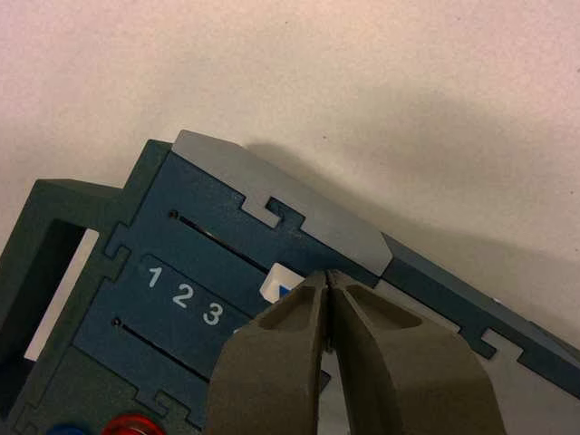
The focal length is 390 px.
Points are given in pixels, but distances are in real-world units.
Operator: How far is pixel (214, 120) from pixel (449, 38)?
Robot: Around 14 cm
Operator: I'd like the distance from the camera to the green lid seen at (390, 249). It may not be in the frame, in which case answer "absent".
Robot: absent
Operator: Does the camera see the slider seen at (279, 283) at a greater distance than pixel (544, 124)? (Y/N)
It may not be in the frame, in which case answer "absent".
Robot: N
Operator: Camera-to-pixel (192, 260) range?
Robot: Around 16 cm
